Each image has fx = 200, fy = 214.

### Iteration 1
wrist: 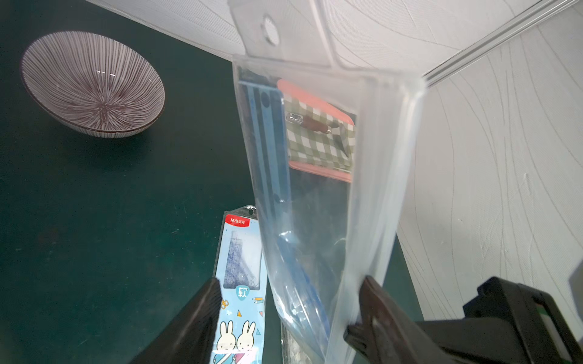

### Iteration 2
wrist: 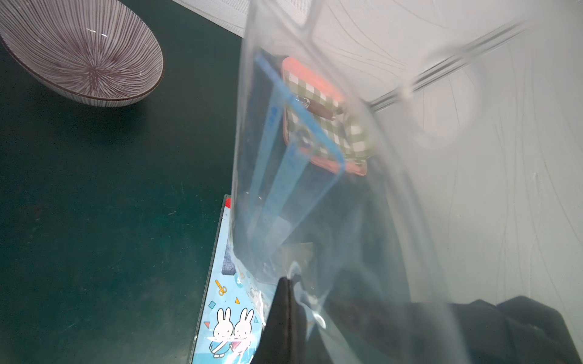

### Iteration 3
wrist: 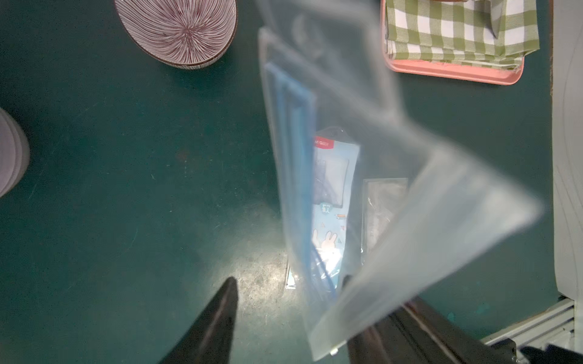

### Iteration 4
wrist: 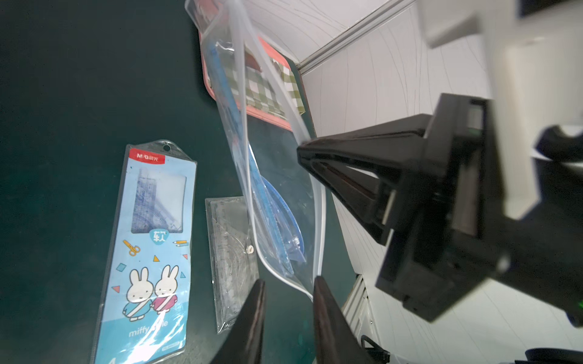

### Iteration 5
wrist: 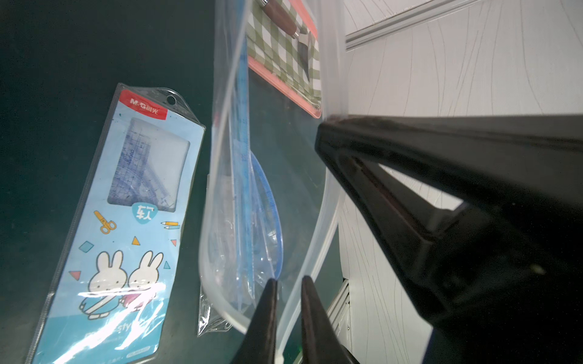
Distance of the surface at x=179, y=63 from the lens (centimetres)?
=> I'd say 22.4 centimeters.
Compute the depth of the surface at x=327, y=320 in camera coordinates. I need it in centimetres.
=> Estimated at 6.9 centimeters.
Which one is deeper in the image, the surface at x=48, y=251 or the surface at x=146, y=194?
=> It would be the surface at x=146, y=194.
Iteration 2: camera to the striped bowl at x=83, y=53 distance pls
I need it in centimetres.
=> Estimated at 21.1 centimeters.
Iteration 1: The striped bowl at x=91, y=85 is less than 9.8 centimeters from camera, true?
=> no
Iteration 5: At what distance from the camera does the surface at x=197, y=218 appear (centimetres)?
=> It's about 23.5 centimeters away.
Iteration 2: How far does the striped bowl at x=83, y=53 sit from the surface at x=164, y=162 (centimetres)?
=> I get 12.7 centimeters.
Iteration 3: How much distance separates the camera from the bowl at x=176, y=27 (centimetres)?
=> Maybe 22.7 centimeters.
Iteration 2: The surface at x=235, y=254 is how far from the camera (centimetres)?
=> Roughly 28.2 centimeters from the viewpoint.
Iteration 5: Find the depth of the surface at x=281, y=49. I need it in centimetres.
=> I'd say 38.6 centimeters.
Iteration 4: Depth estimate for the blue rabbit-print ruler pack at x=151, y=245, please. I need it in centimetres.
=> Its depth is about 23.2 centimeters.
